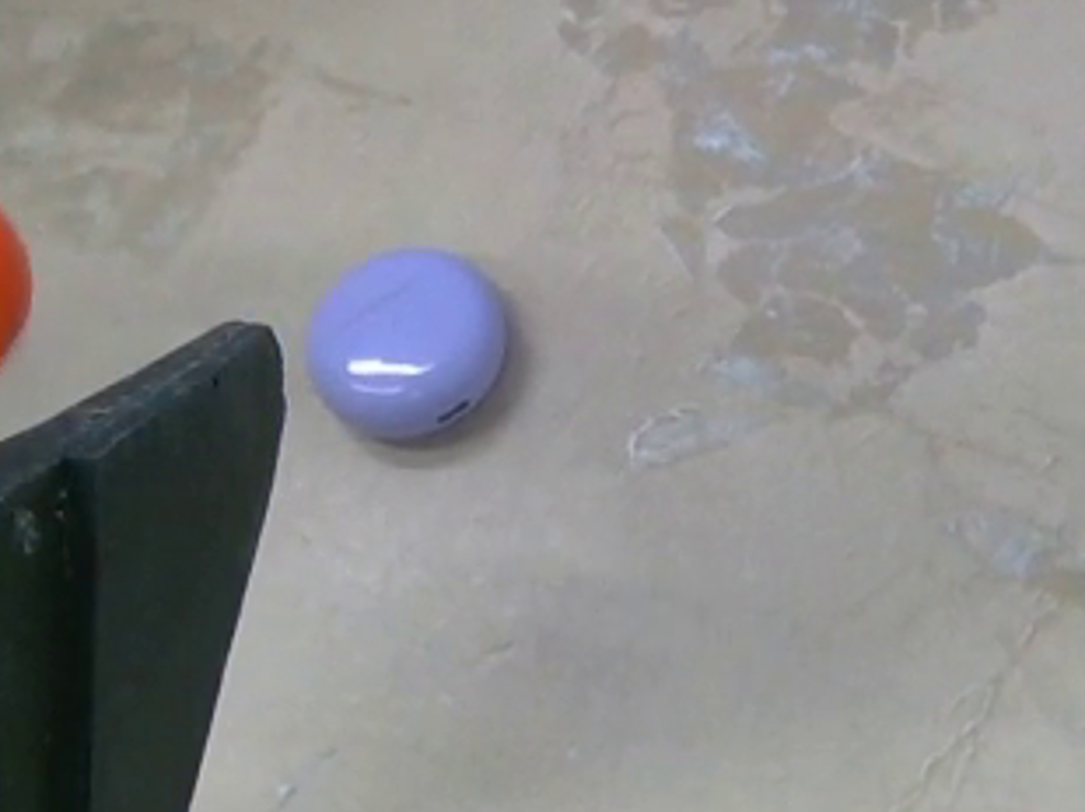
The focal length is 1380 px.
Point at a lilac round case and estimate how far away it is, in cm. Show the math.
Pixel: (407, 337)
Opposite edges: (309, 344), (505, 344)
Apparent size = 505 − 309 = 196 px
Physical size ≈ 4.9 cm
Distance = focal length × physical size ÷ apparent size = 1380 × 4.9 ÷ 196 = 34.5 cm
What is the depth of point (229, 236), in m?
0.38
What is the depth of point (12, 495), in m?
0.09
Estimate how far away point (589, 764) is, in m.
0.29
